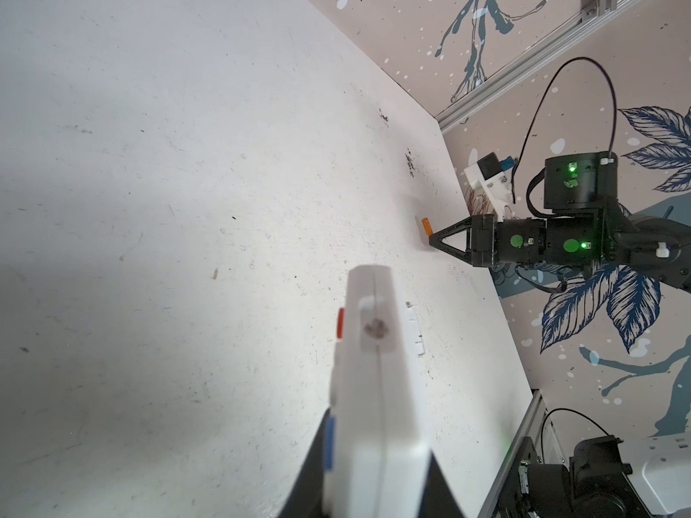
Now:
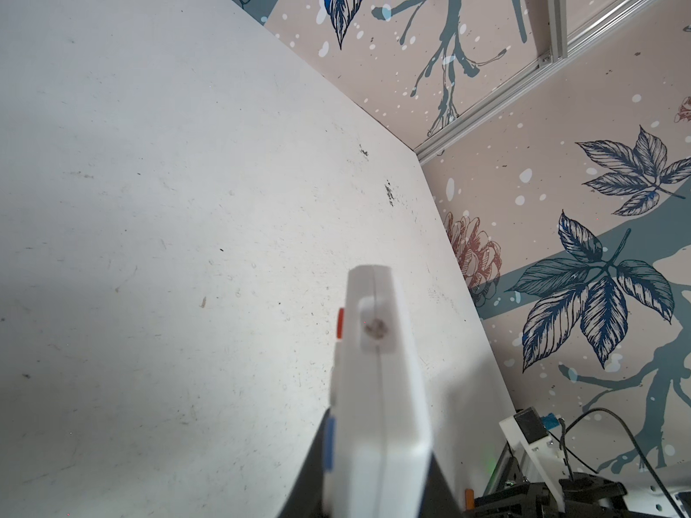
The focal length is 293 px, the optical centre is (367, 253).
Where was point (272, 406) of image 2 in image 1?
[287, 384]
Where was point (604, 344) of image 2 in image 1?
[632, 328]
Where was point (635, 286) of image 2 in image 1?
hidden
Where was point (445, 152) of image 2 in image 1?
[469, 120]
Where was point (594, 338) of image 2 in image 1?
[621, 321]
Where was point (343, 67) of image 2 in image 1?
[363, 21]
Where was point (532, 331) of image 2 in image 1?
[553, 312]
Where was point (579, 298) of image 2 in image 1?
[607, 279]
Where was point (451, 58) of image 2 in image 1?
[483, 11]
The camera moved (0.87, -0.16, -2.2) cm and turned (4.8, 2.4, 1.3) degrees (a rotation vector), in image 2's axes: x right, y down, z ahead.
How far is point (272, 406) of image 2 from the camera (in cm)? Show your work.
Match in image 1: (287, 384)
Lens distortion: small, but non-square pixels can throw off triangulation
Depth by eye ≈ 22.7 cm
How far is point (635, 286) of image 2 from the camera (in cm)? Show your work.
Match in image 1: hidden, so can't triangulate
Depth by eye ≈ 61.3 cm
